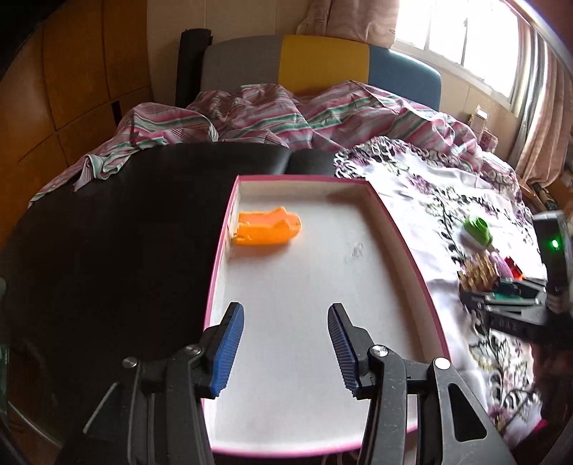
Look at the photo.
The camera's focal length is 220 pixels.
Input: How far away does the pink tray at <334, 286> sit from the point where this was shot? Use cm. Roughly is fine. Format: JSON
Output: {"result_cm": 21}
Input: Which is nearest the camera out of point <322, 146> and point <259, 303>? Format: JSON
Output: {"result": "point <259, 303>"}
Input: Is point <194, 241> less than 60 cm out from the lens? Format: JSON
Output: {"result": true}
